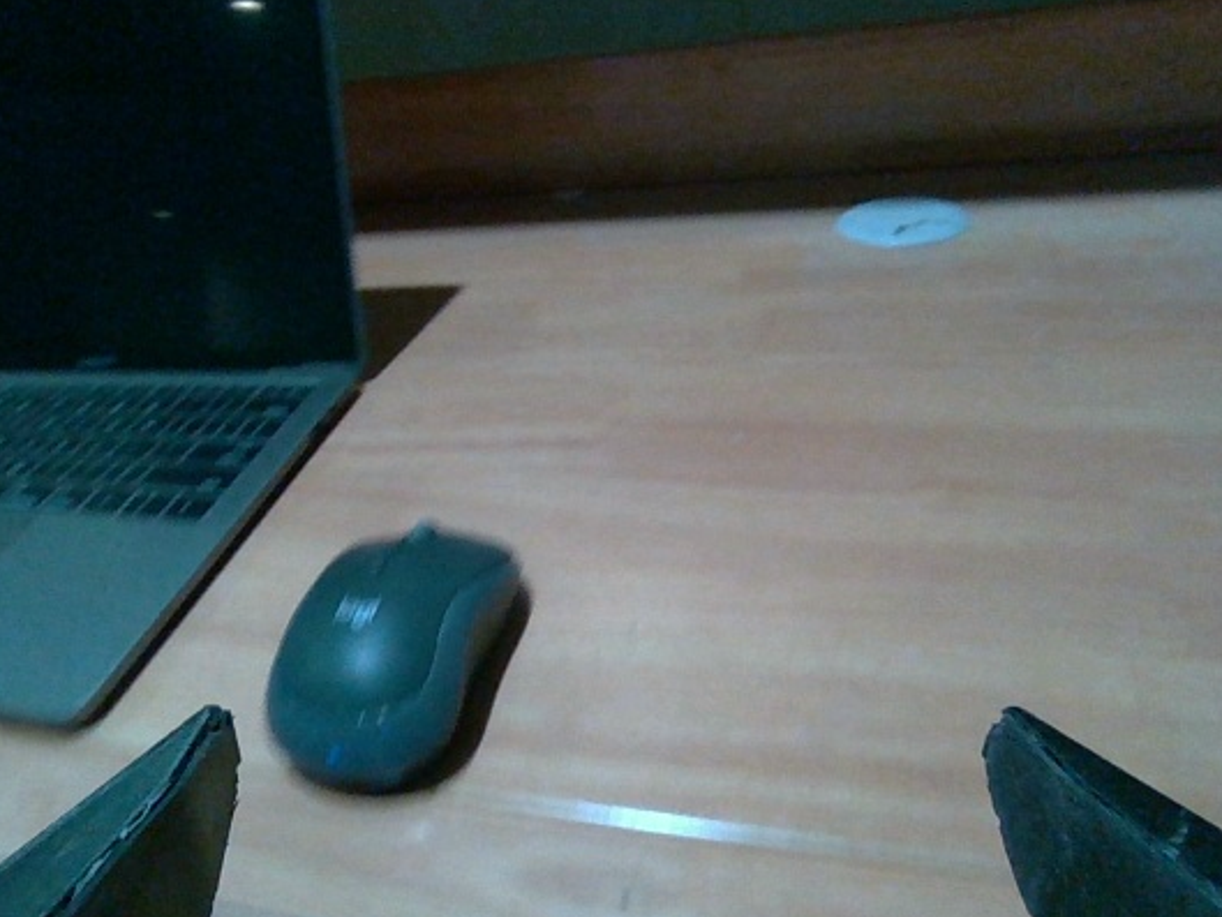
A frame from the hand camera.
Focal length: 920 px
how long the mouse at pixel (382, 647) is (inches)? I'd put the mouse at pixel (382, 647) at 3 inches.
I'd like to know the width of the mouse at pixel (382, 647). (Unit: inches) Looks like 2 inches.
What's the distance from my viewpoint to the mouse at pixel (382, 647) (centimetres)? Approximately 23 centimetres.
